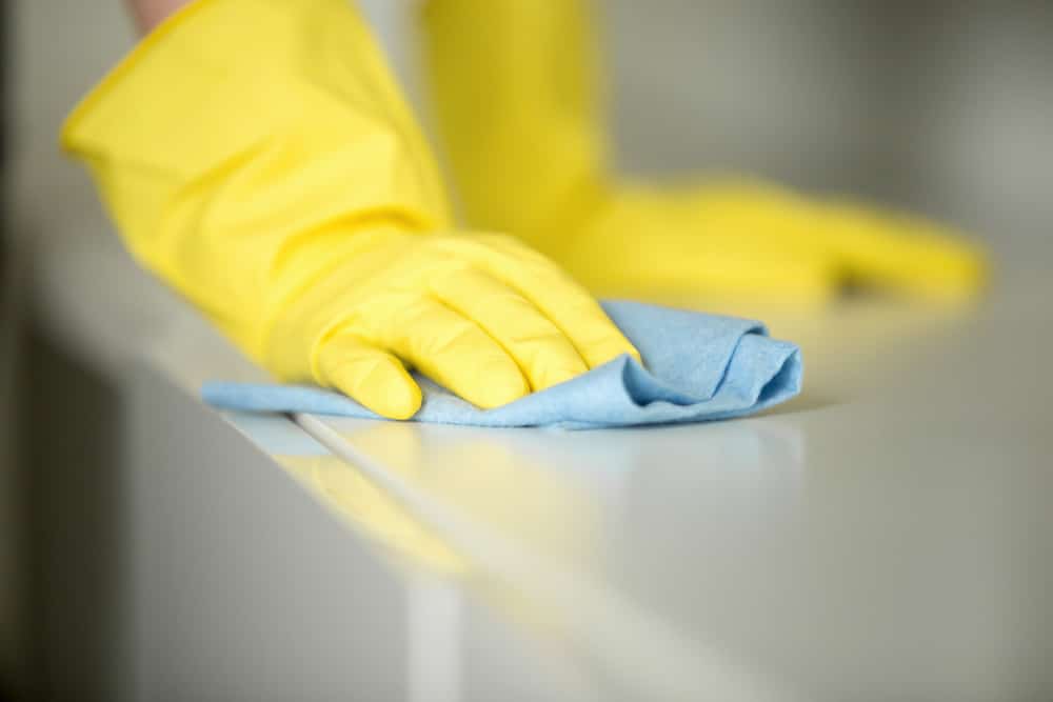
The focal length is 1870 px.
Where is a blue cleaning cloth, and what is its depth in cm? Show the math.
Pixel: (597, 395)
Opposite edges: (210, 403), (799, 361)
Size in pixels = √((799 - 210)² + (403 - 361)²) = 590 px
Actual size ≈ 22.5 cm
Distance from the camera = focal length × actual size / size in pixels = 1870 × 22.5 / 590 = 71.3 cm
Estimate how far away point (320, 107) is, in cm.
85.0
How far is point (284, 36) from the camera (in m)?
0.86
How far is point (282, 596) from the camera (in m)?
0.64
